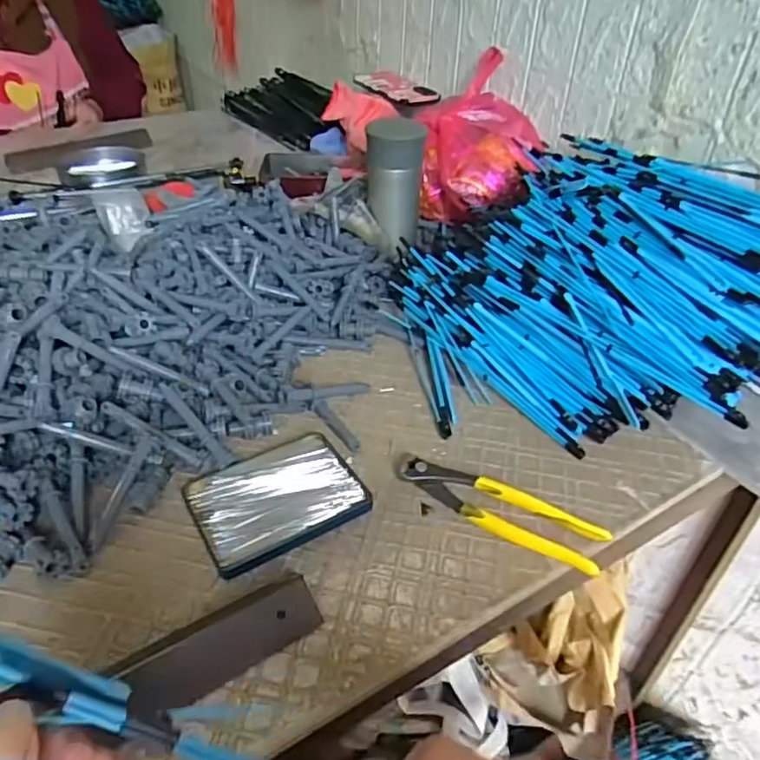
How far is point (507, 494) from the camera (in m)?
0.481
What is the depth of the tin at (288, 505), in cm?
49.2
